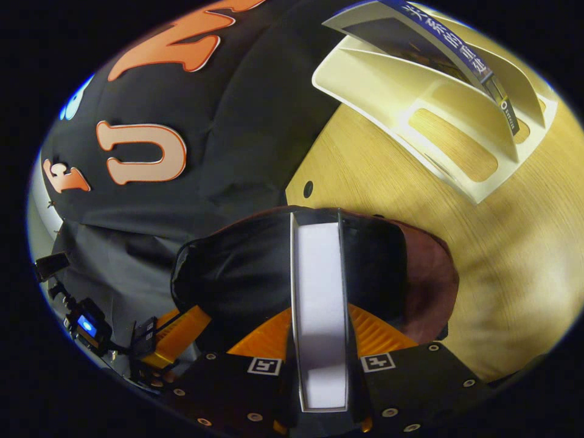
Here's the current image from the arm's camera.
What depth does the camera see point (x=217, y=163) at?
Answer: 528 millimetres or so.
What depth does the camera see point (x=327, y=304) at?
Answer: 116 millimetres or so.
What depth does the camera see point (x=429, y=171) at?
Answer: 229 millimetres or so.
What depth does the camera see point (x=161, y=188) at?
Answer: 540 millimetres or so.
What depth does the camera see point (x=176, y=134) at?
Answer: 399 millimetres or so.
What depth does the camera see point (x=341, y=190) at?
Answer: 426 millimetres or so.
